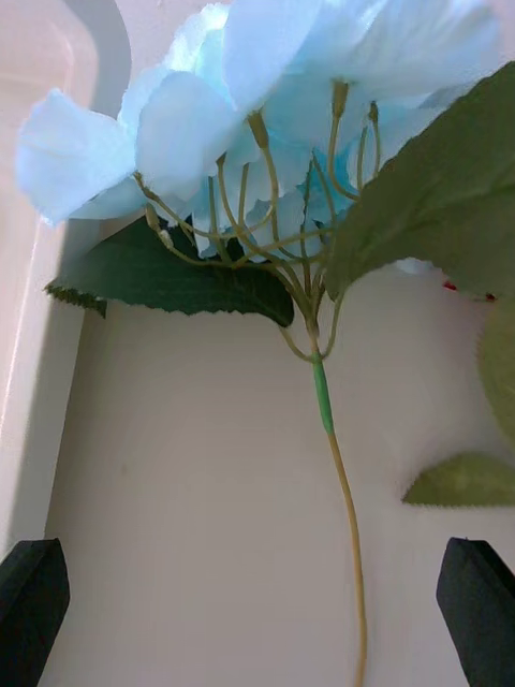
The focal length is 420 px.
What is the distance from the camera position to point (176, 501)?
20.2 cm

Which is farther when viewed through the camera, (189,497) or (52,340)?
(189,497)

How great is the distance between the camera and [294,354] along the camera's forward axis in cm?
19.7

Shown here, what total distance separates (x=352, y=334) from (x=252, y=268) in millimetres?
61

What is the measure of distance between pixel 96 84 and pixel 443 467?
0.22 metres

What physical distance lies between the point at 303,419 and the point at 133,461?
8.4cm

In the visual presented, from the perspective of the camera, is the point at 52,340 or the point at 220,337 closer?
the point at 52,340

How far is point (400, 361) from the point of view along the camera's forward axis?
19.3 centimetres

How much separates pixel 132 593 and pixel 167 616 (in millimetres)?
21

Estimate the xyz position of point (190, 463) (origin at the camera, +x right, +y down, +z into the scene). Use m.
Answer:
(-0.031, 0.057, 0.202)

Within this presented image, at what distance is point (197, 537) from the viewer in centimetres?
20.2

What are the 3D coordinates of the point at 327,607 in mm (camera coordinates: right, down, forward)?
(34, 125, 198)

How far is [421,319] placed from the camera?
19.2 cm

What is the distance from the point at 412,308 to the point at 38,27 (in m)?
0.19

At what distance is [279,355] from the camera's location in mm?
197

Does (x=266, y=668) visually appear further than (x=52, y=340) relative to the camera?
Yes

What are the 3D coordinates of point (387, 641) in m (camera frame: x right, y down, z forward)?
(0.063, 0.141, 0.197)

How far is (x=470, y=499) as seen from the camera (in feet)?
0.61

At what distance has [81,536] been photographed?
0.677 feet

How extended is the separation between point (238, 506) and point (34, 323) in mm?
122

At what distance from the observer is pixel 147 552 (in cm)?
20.4
